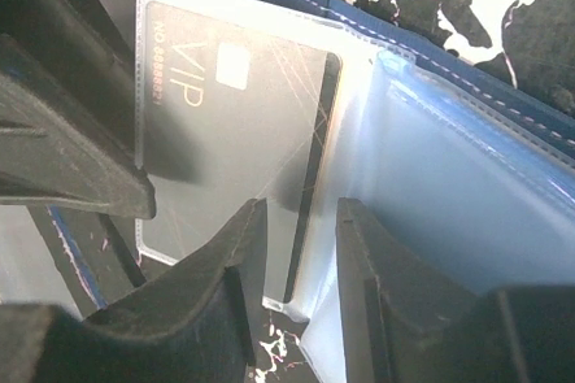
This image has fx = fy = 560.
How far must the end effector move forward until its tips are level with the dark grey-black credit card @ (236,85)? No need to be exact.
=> 2 cm
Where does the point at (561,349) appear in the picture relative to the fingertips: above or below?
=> below
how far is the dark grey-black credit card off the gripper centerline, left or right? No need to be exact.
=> 1 cm left
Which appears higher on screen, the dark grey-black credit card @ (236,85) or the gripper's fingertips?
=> the dark grey-black credit card @ (236,85)
